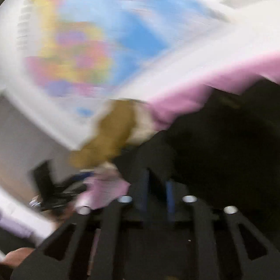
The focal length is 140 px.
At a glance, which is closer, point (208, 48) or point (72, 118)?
point (208, 48)

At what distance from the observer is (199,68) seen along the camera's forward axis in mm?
280

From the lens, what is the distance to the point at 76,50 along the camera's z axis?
34.0cm

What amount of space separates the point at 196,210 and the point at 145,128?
0.340 m

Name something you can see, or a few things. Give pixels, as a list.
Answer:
- black garment (252,152)

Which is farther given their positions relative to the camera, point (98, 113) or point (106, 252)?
point (98, 113)

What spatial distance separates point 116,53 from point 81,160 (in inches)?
16.84

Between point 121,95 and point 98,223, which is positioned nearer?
point 98,223

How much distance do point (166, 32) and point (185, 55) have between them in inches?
2.86

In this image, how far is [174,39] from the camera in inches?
9.40

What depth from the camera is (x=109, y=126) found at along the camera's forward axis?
0.432 meters

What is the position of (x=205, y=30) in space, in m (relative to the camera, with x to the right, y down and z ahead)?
(0.129, -0.232, 0.192)

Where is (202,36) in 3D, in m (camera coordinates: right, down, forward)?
(0.128, -0.226, 0.205)

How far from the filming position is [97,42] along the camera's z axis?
301 millimetres

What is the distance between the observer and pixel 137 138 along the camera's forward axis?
0.388 metres

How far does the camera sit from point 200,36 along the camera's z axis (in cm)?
21.1

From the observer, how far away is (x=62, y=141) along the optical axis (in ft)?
4.354

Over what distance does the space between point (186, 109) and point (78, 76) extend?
41.2cm
